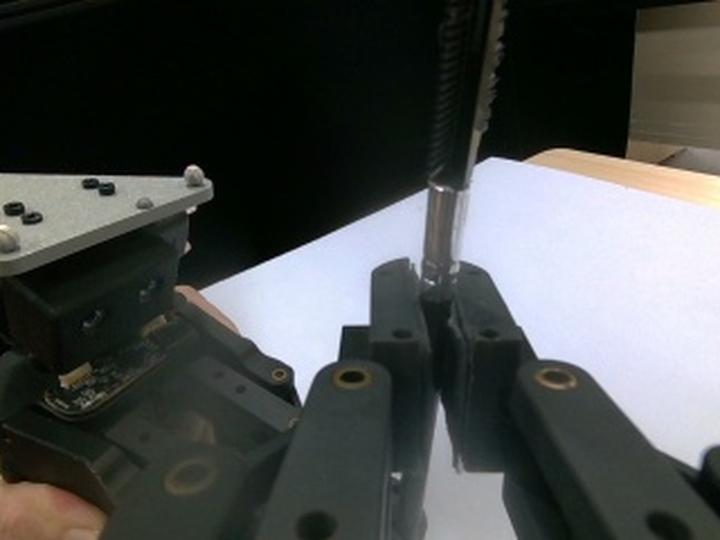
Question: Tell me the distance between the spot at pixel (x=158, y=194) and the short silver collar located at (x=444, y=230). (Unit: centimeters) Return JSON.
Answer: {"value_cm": 9.8}

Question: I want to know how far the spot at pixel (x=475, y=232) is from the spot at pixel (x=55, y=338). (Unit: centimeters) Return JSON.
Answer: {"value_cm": 38.0}

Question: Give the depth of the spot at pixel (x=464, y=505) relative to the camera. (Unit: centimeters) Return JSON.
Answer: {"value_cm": 23.2}

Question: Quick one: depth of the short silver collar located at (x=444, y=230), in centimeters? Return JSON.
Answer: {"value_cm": 7.9}

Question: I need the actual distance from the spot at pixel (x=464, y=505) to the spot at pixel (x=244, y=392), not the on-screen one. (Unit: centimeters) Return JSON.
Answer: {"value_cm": 13.5}

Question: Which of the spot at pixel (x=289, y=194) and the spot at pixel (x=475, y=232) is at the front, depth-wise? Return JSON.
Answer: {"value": "spot at pixel (x=475, y=232)"}

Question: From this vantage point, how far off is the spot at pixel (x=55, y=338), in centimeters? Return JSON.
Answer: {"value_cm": 13.2}

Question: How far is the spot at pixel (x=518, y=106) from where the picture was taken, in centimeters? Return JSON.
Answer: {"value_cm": 151.9}

